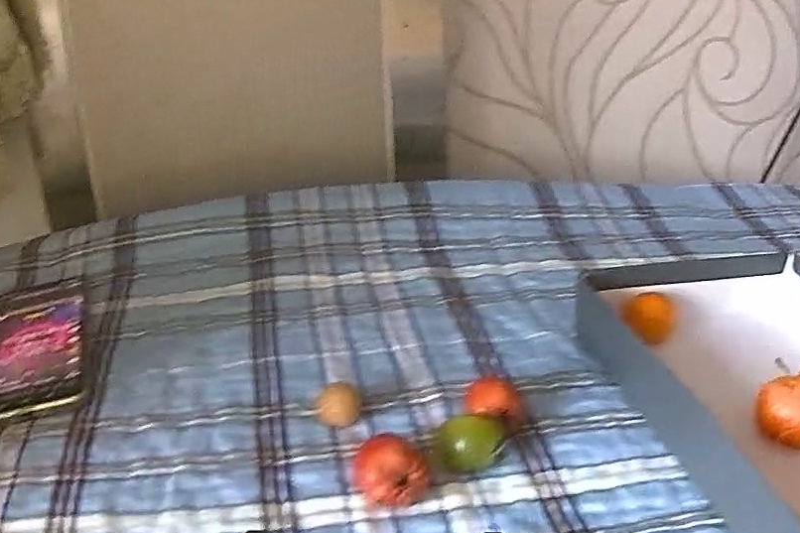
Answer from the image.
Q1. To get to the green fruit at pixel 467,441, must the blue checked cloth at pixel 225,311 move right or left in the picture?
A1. Right.

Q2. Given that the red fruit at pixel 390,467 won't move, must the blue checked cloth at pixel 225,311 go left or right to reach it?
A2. Right.

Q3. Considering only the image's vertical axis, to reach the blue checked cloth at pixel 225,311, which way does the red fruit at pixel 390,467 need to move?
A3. Up.

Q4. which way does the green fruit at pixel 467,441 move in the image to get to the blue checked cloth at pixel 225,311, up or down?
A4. Up.

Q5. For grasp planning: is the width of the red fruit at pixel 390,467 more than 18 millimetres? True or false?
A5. True.

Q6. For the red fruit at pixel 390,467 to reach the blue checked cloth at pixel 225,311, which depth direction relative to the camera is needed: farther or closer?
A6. Farther.

